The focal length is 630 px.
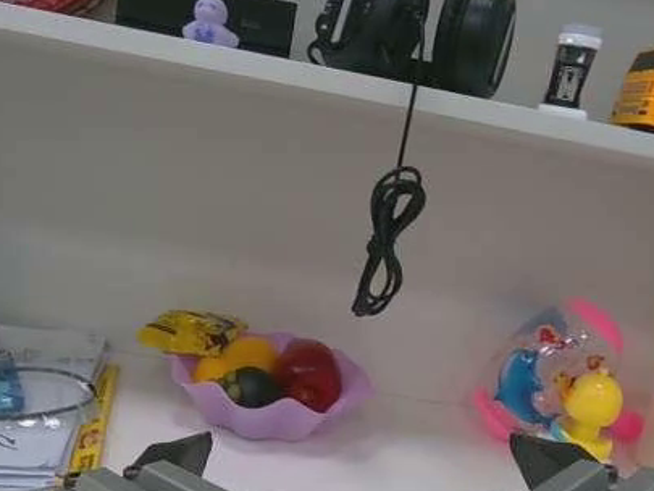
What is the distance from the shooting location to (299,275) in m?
0.73

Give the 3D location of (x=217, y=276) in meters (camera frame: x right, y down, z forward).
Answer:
(-0.126, 0.037, 0.724)

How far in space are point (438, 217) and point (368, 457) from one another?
284 mm

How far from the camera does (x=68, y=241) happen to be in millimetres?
712

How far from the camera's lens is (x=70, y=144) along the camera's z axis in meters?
0.69

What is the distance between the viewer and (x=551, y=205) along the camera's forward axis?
2.374ft

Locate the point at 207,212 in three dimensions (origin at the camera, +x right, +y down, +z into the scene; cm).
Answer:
(-13.3, -3.6, 71.2)

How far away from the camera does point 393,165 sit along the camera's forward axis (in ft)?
2.33

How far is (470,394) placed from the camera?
29.76 inches

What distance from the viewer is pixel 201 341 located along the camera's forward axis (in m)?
0.63

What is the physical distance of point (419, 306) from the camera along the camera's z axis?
738mm

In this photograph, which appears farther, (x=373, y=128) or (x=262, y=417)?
(x=373, y=128)

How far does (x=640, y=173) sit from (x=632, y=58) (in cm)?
12.5

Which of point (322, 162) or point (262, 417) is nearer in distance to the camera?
point (262, 417)

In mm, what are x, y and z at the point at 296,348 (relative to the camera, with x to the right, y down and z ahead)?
(-32, 108, 656)

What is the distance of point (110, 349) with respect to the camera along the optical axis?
0.73m

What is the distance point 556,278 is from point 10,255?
62.7cm

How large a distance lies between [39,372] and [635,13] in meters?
0.71

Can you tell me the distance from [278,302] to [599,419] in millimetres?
362

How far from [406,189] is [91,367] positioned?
1.260 feet

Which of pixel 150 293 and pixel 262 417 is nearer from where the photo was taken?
pixel 262 417
